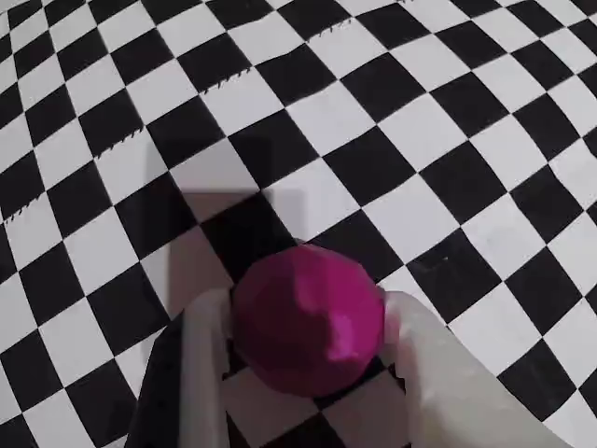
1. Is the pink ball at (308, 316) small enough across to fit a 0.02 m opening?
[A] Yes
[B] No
[B]
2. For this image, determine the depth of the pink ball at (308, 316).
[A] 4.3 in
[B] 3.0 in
[A]
